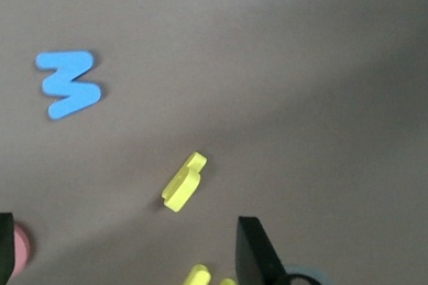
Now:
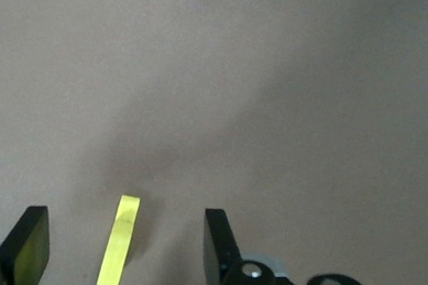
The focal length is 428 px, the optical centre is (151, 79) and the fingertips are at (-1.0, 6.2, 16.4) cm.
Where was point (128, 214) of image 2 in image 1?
[196, 165]
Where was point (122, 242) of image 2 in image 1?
[188, 182]
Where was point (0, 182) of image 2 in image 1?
[114, 109]
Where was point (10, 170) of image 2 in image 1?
[124, 102]
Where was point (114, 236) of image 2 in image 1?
[182, 177]
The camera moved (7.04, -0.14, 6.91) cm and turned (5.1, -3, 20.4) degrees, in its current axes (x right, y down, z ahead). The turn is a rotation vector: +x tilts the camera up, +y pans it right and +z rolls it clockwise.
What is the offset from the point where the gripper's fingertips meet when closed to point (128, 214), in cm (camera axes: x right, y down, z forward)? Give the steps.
Same point in image 1: (196, 165)
Lens distortion: small
Corrected for the turn = (196, 165) rotated by (-5.1, 3, -20.4) degrees = (254, 180)
Parallax in x = 254 − 128 = 126 px
Pixels from centre = 254 − 151 = 103 px
Depth = (focal length × move right − pixels from centre × move ahead) / parallax = (428 × 7.04 − 103 × 6.91) / 126 = (3013.12 − 711.73) / 126 = 2301.39 / 126 = 18.3 cm
Right of the camera = (x − centre x) × depth / focal length = (128 − 151) × 18.3 / 428 = -1.0 cm
Down from the camera = (y − centre y) × depth / focal length = (214 − 79) × 18.3 / 428 = 5.8 cm
Offset = (right, down, depth) − fingertips = (-1.0, 5.8, 18.3) − (-1.0, 6.2, 16.4) = (0.0, -0.4, 1.9) cm
Between the fingers? no
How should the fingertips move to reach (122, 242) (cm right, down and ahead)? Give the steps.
Same point in image 1: (188, 182)
Lens distortion: small
Corrected for the turn = (188, 182) rotated by (-5.1, 3, -20.4) degrees = (253, 199)
Parallax in x = 253 − 122 = 131 px
Pixels from centre = 253 − 151 = 102 px
Depth = (focal length × move right − pixels from centre × move ahead) / parallax = (428 × 7.04 − 102 × 6.91) / 131 = (3013.12 − 704.82) / 131 = 2308.3 / 131 = 17.6 cm
Right of the camera = (x − centre x) × depth / focal length = (122 − 151) × 17.6 / 428 = -1.2 cm
Down from the camera = (y − centre y) × depth / focal length = (242 − 79) × 17.6 / 428 = 6.7 cm
Offset = (right, down, depth) − fingertips = (-1.2, 6.7, 17.6) − (-1.0, 6.2, 16.4) = (-0.2, 0.5, 1.2) cm
Between the fingers? maybe
